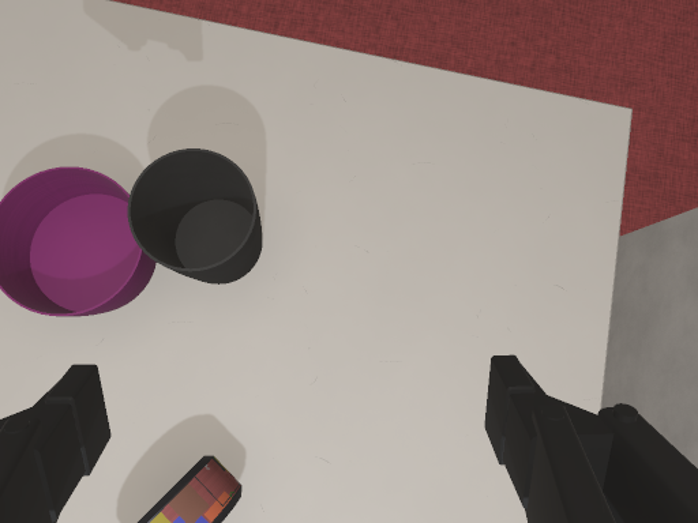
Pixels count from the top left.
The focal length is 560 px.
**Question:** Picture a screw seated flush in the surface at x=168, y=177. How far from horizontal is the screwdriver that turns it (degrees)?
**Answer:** approx. 2 deg

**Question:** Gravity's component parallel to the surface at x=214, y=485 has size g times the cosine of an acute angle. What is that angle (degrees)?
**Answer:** approx. 28 deg

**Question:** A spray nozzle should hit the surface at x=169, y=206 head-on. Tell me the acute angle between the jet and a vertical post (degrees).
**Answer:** approx. 87 deg

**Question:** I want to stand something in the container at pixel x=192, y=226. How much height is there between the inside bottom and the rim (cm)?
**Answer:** approx. 9 centimetres

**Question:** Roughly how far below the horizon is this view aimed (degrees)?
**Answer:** approx. 80 deg

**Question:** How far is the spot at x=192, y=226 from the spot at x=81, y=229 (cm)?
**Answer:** approx. 8 centimetres

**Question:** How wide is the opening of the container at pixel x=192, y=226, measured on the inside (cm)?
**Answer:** approx. 7 centimetres

